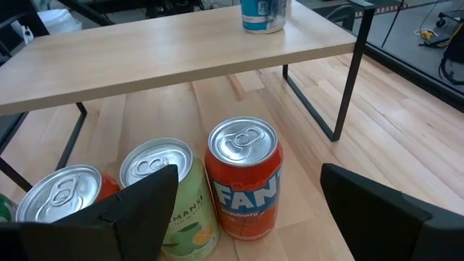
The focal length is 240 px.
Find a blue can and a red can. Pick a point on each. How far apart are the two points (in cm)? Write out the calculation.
Blue can: pixel (263, 11), depth ≈ 26.9 cm
Red can: pixel (243, 158), depth ≈ 17.4 cm
Offset in the image plane ≈ 16.0 cm
Depth offset = 26.9 - 17.4 = 9.5 cm
Straight-line distance = √(offset in the image plane² + depth offset²) = √(16.0² + 9.5²) = 18.6 cm
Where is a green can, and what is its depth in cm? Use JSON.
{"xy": [192, 233], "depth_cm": 19.6}
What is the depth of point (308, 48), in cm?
24.6
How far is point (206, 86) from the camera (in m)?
0.476
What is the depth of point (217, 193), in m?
0.195
